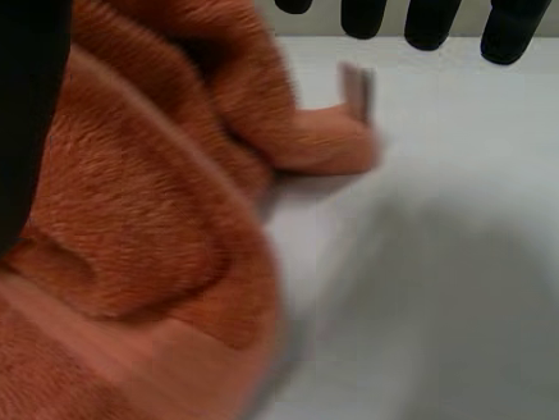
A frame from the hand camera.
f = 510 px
Which one is more in the foreground, the spot at 394,45 or the spot at 279,12?
Answer: The spot at 394,45 is the nearer one.
closer to camera: the spot at 338,37 or the spot at 475,0?
Answer: The spot at 475,0 is the nearer one.
Now find how far the spot at 475,0 is from the spot at 279,12. [centimetres]
Answer: Straight line: 25.8 cm.
distance the spot at 394,45 and the spot at 338,37
[centimetres]
Answer: The distance is about 11.3 cm.
